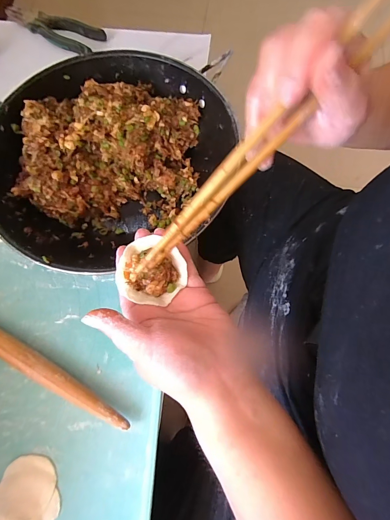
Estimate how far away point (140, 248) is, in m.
0.24
